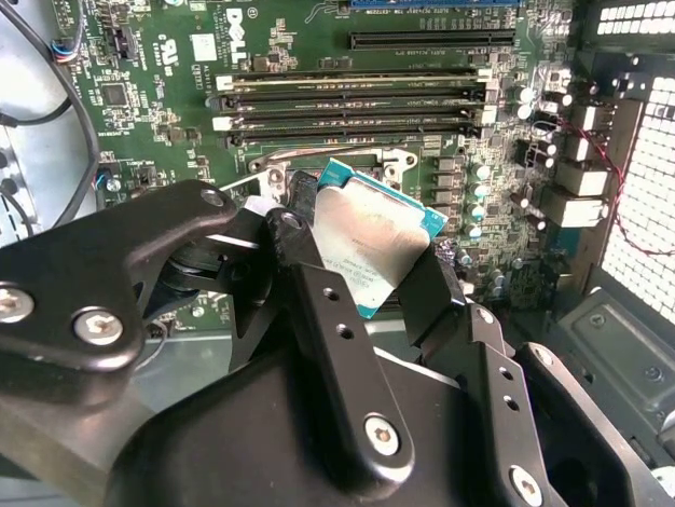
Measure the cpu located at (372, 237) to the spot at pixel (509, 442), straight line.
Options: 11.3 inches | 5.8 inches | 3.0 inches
3.0 inches
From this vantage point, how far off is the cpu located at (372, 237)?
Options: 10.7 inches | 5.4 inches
5.4 inches
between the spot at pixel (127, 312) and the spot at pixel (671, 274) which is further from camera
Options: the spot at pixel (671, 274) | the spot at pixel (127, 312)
the spot at pixel (671, 274)
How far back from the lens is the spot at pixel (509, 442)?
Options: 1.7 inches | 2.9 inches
2.9 inches
